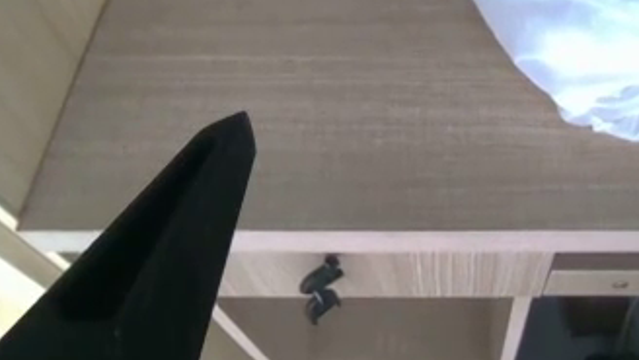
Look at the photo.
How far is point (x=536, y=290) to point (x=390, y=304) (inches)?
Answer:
19.5 inches
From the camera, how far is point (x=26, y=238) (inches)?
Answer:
15.9 inches
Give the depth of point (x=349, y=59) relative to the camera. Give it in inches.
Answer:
16.9 inches
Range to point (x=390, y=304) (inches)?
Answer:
37.1 inches
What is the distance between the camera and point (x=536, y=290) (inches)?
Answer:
18.1 inches
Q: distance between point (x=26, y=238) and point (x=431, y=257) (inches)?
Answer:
9.4 inches
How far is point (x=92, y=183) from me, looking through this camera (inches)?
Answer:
16.0 inches
